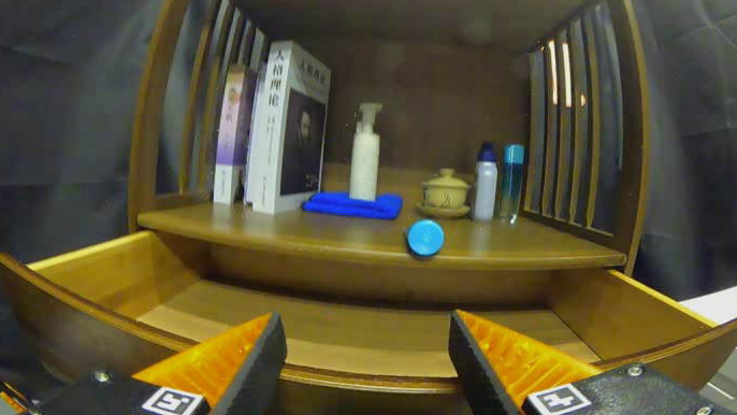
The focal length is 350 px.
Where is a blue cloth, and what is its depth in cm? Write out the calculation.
Pixel: (333, 203)
Opposite edges: (303, 204), (401, 206)
Span in the image = √((401 - 303)² + (206 - 204)²) = 98 px
True span ≈ 14.4 cm
Depth = focal length · true span / span in the image = 350 · 14.4 / 98 = 51.4 cm
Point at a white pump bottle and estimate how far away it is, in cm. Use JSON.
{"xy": [366, 139], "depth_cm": 56.0}
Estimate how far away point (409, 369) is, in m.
0.27
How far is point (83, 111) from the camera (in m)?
0.72
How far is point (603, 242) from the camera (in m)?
0.33
